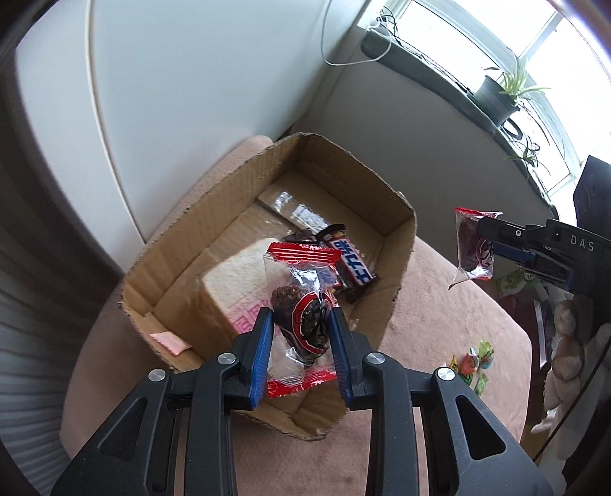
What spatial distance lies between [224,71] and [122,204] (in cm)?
14.8

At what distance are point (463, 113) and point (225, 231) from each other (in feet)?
2.134

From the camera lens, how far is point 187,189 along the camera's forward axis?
239mm

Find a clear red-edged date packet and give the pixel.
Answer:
[302, 305]

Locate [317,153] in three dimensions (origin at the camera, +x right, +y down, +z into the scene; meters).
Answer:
(0.020, -0.121, 0.264)

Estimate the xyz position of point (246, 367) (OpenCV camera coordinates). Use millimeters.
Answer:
(-19, 39, 72)

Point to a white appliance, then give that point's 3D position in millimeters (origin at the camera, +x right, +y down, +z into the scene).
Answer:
(172,95), at (-95, -117, 125)

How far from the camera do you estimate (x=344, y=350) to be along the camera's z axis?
8.4cm

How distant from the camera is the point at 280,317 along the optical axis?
116mm

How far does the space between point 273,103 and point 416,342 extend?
0.420 m

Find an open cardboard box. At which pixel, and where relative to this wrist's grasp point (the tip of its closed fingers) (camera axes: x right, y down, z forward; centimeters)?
(214, 214), offset (-7.3, -6.9, 5.9)

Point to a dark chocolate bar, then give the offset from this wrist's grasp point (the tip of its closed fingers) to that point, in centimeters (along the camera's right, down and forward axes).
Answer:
[353,263], offset (5.3, -2.5, 9.8)

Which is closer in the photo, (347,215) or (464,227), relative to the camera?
(464,227)

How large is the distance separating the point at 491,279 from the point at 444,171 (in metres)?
0.625

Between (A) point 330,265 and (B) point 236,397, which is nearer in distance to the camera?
(B) point 236,397

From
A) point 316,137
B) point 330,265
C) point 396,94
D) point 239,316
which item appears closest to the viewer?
point 330,265

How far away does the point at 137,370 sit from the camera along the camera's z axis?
0.146m

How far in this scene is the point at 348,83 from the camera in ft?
1.665

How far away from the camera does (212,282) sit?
16.2cm

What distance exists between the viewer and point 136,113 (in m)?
0.102

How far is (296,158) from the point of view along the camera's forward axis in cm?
27.6
